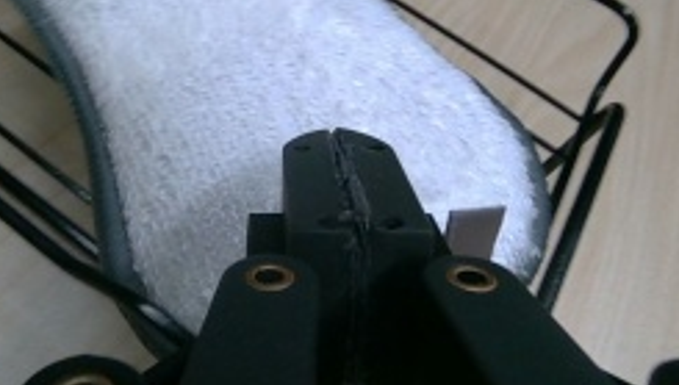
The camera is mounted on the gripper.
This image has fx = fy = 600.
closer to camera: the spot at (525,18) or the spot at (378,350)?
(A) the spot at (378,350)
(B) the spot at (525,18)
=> (A) the spot at (378,350)
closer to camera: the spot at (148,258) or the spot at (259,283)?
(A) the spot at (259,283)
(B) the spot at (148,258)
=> (A) the spot at (259,283)
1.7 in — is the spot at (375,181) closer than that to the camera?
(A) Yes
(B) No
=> (B) No
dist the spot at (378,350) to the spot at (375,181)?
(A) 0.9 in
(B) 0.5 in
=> (A) 0.9 in
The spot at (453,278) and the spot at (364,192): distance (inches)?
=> 0.7 in
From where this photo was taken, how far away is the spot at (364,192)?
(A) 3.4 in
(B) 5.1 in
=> (A) 3.4 in
